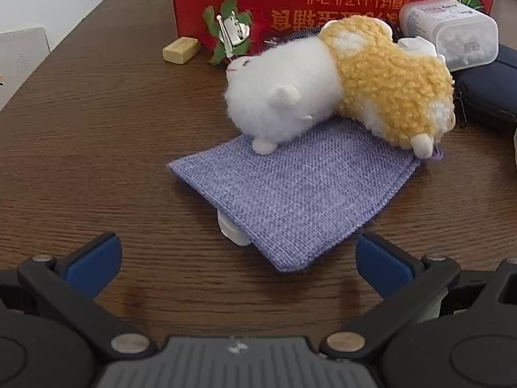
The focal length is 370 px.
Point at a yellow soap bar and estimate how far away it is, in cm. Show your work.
Position in the image: (182, 50)
Edges: (166, 61), (197, 39)
Size in pixels = sqrt((197 - 166)^2 + (61 - 39)^2) = 38 px
Physical size: about 3.5 cm
Distance = focal length * physical size / size in pixels = 370 * 3.5 / 38 = 34.1 cm
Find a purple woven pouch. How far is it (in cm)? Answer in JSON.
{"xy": [292, 190], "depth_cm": 18.9}
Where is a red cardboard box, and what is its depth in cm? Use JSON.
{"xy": [321, 7], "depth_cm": 32.0}
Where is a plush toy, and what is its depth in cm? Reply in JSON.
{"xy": [341, 86], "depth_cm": 20.7}
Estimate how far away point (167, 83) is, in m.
0.296
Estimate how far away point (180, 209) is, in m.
0.194
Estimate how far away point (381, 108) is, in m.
0.191
